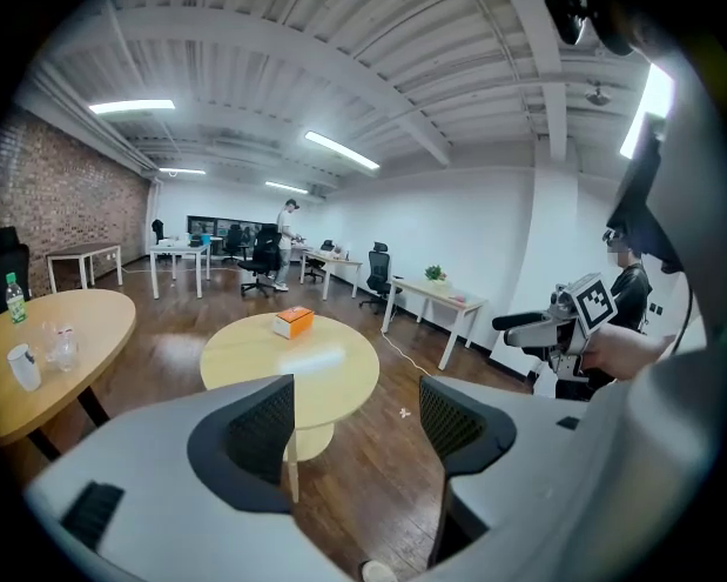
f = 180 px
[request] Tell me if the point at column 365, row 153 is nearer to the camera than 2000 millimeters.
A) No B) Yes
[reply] A)
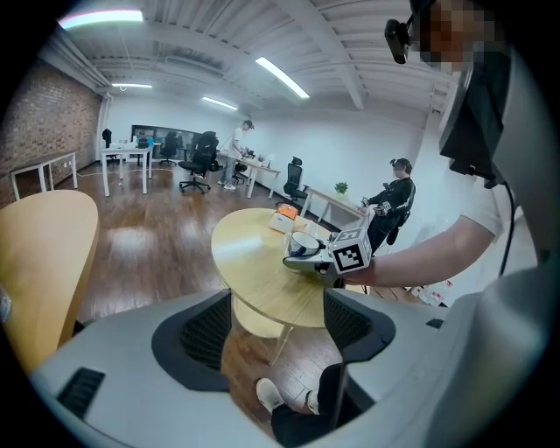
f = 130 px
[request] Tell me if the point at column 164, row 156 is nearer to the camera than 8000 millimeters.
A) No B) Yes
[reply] B)
